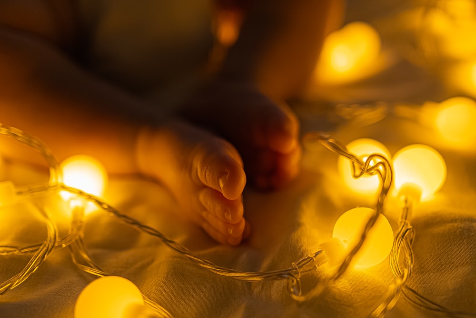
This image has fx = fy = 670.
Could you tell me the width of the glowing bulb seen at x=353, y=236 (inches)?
0.9 inches
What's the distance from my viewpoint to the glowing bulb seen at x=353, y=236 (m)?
0.250 meters
